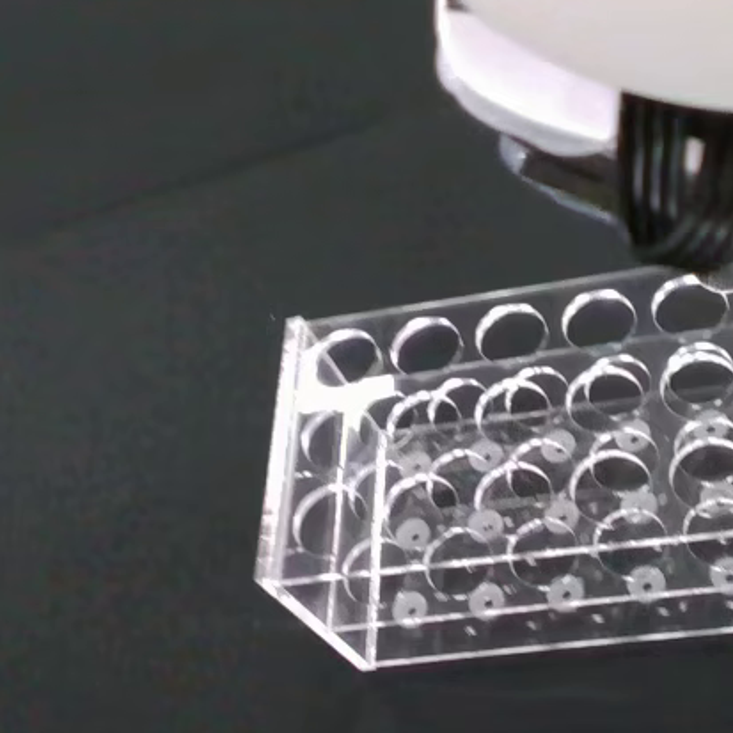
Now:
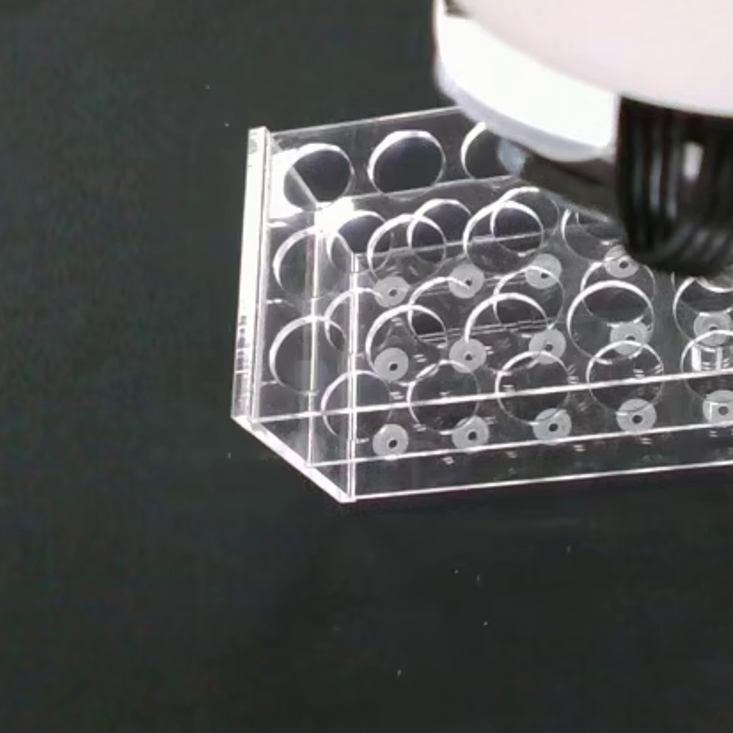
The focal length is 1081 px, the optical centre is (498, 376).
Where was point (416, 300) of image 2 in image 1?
[435, 472]
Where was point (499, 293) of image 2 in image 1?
[511, 463]
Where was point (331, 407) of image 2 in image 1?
[351, 570]
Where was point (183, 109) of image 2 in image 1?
[230, 303]
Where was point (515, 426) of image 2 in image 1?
[530, 593]
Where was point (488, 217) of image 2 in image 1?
[503, 395]
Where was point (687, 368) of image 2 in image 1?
[689, 533]
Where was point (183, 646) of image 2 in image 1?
out of view
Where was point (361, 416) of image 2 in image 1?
[381, 582]
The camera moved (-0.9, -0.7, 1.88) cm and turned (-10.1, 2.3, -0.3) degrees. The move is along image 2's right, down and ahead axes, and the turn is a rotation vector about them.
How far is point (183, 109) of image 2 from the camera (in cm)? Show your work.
Match in image 1: (230, 303)
Lens distortion: small
Without the rotation = (230, 303) rotated by (10.1, -2.3, 0.3) degrees = (176, 104)
Parallax in x = 176 - 183 = -7 px, too small to triangulate
Depth ~ 38.0 cm
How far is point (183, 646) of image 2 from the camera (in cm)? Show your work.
Match in image 1: out of view, so can't triangulate
Depth ~ 30.8 cm
